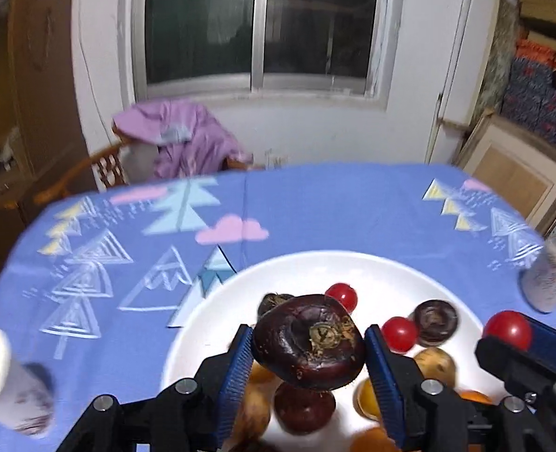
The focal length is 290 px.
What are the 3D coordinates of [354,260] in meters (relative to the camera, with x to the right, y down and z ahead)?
(0.072, 0.032, 0.262)

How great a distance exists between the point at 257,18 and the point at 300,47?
240 mm

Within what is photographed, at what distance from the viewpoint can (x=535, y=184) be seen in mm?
816

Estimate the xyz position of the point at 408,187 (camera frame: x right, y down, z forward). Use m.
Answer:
(0.217, -0.070, 0.448)

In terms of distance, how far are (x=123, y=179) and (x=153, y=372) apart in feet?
2.988

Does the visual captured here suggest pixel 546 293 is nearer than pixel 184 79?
Yes

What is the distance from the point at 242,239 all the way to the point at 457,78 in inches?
54.40

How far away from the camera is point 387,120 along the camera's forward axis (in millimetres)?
1236

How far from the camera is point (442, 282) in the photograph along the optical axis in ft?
0.922

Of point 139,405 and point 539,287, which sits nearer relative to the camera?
point 139,405

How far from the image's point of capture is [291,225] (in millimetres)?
358

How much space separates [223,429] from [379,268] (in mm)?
222

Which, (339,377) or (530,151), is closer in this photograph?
(339,377)

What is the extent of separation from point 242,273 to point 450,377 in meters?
0.187

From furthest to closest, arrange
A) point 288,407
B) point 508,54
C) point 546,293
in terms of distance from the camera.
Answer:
point 508,54
point 546,293
point 288,407

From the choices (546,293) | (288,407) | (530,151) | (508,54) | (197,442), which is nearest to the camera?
(197,442)

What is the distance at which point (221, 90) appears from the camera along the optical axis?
120.1cm

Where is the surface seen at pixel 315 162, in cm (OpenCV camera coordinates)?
(17.2, -30.4, 133.3)

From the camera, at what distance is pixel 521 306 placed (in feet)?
0.808

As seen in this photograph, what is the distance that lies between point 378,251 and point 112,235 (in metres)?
0.344

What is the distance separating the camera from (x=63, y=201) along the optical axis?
16.51 inches

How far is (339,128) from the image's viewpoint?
49.09 inches

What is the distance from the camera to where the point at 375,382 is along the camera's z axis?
0.285 feet
